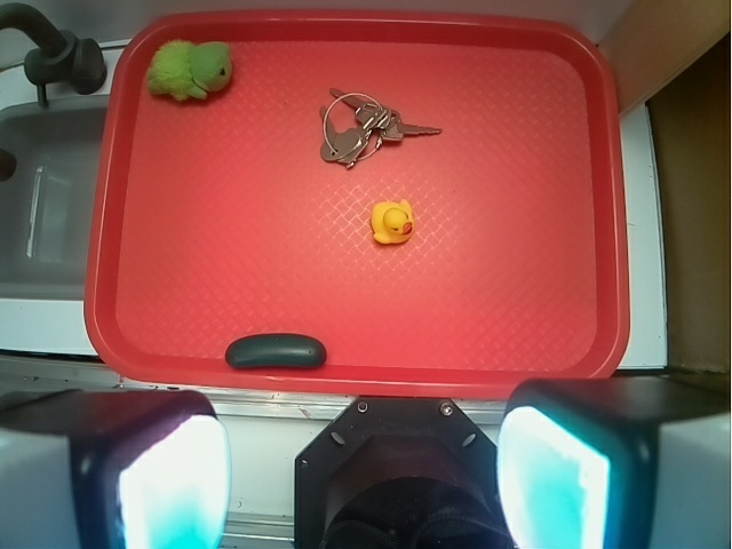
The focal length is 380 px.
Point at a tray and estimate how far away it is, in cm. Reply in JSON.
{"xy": [595, 229], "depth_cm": 29.3}
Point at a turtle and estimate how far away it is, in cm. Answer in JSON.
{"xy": [189, 69], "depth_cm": 29.5}
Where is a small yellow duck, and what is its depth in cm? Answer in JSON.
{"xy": [391, 221], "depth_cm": 28.0}
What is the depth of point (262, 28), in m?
0.309
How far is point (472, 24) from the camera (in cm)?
29.8
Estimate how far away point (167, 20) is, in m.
0.311
